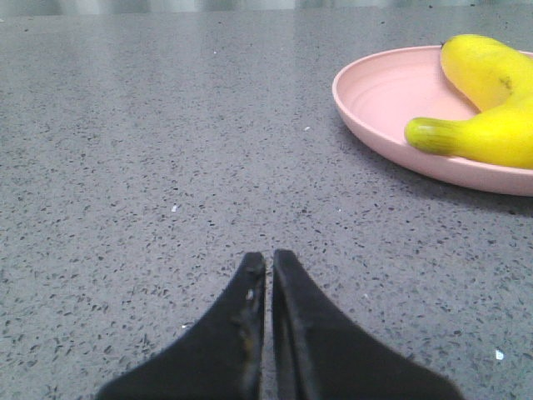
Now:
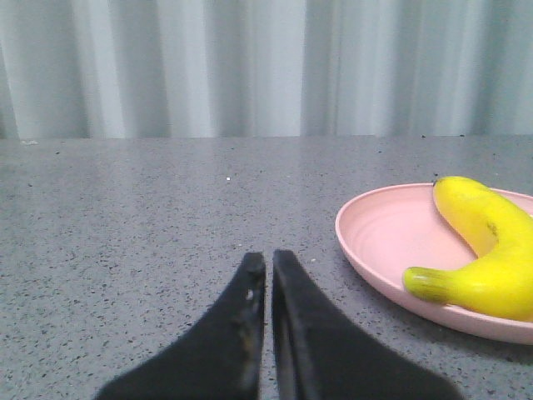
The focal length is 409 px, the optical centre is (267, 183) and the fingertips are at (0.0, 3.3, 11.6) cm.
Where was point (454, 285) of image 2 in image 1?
[461, 134]
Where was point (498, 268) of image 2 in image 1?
[511, 117]
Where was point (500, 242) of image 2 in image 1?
[514, 95]
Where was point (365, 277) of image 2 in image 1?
[362, 139]
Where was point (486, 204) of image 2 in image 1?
[500, 59]
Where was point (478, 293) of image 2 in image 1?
[486, 142]
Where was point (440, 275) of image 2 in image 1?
[448, 124]
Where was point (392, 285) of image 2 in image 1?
[392, 141]
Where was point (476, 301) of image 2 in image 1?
[484, 150]
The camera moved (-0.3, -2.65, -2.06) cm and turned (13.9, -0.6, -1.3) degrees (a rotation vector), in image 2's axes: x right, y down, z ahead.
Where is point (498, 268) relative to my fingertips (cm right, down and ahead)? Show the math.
Match in image 1: (511, 117)
Lens distortion: small
Without the rotation = (511, 117) rotated by (-13.9, 0.6, 1.3) degrees = (515, 222)
Parallax in y = 222 − 268 = -46 px
Pixels from centre = 222 − 183 = 39 px
Depth = (focal length × move down − pixels from centre × move ahead) ÷ parallax = (409 × (-2.65) − 39 × (-2.06)) ÷ (-46) = (-1083.85 − (-80.34)) ÷ (-46) = -1003.51 ÷ (-46) = 21.8 cm
Right of the camera ≈ 12.2 cm
Down from the camera ≈ 4.4 cm
From the fingertips = (right, down, depth) − fingertips = (12.2, 4.4, 21.8) − (0.0, 3.3, 11.6) = (12.2, 1.1, 10.2) cm
Is that point where the fingertips would close? no
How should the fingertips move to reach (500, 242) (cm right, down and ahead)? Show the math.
Match in image 1: (514, 95)
Lens distortion: small
Without the rotation = (514, 95) rotated by (-13.9, 0.6, 1.3) degrees = (516, 201)
Parallax in y = 201 − 242 = -41 px
Pixels from centre = 201 − 183 = 18 px
Depth = (focal length × move down − pixels from centre × move ahead) ÷ parallax = (409 × (-2.65) − 18 × (-2.06)) ÷ (-41) = (-1083.85 − (-37.08)) ÷ (-41) = -1046.77 ÷ (-41) = 25.5 cm
Right of the camera ≈ 14.4 cm
Down from the camera ≈ 3.6 cm
From the fingertips = (right, down, depth) − fingertips = (14.4, 3.6, 25.5) − (0.0, 3.3, 11.6) = (14.4, 0.3, 13.9) cm
Is that point where the fingertips would close? no
